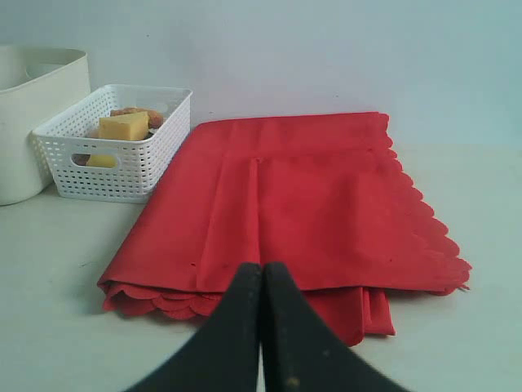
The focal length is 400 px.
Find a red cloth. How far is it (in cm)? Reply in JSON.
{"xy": [310, 197], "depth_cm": 51.3}
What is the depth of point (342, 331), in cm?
33.9
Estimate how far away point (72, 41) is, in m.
0.636
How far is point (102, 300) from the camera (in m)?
0.366
